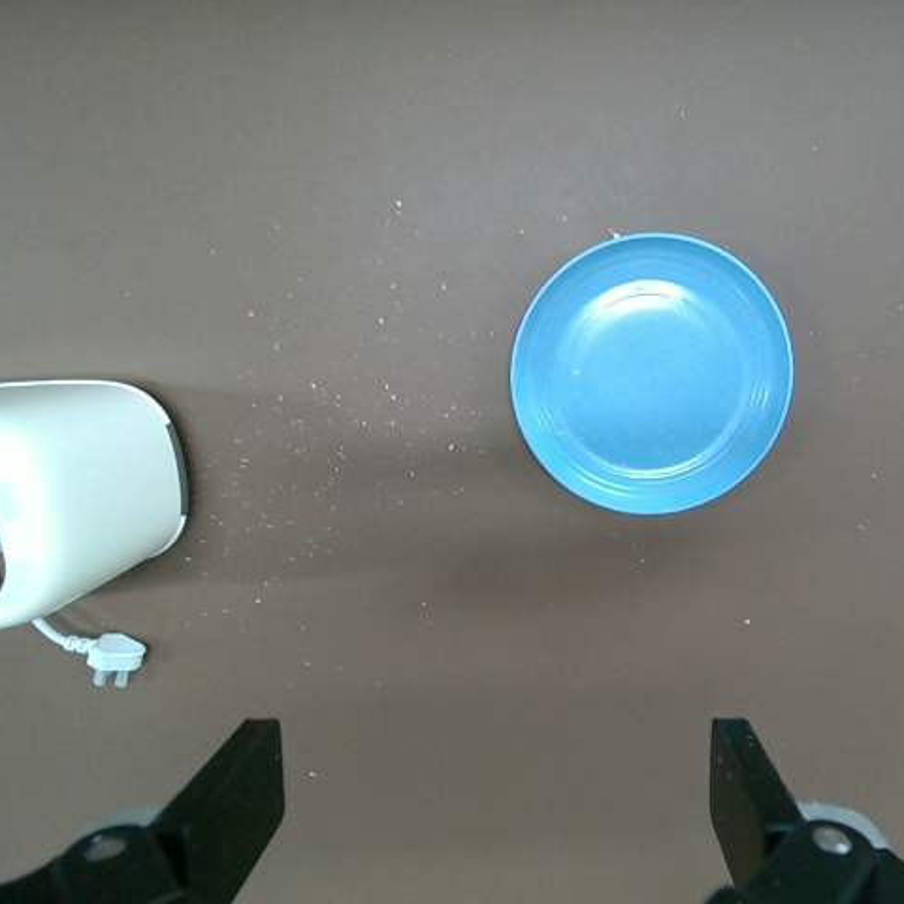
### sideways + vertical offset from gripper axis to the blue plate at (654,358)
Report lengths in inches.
3.5 right; 4.1 up

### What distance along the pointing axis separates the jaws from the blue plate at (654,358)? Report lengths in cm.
37.5

